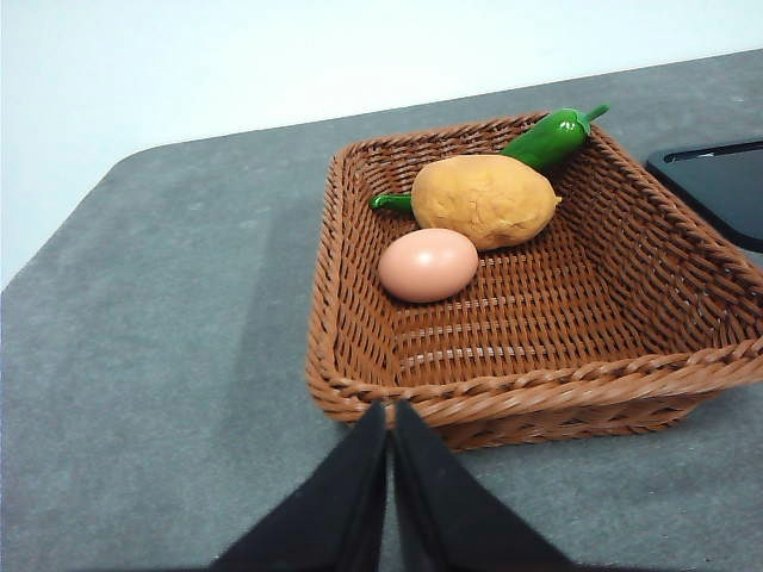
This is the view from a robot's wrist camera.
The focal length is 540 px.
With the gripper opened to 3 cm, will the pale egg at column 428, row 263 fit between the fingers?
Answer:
No.
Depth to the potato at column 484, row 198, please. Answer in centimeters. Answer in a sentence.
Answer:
From the viewpoint of this photo, the potato at column 484, row 198 is 33 cm away.
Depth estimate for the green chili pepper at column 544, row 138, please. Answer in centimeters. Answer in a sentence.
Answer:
The green chili pepper at column 544, row 138 is at a depth of 38 cm.
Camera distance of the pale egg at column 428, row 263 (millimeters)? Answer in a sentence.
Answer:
The distance from the camera to the pale egg at column 428, row 263 is 310 mm.
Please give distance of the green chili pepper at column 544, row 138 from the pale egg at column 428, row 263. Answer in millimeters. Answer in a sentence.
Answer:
Taking depth into account, the green chili pepper at column 544, row 138 and the pale egg at column 428, row 263 are 144 mm apart.
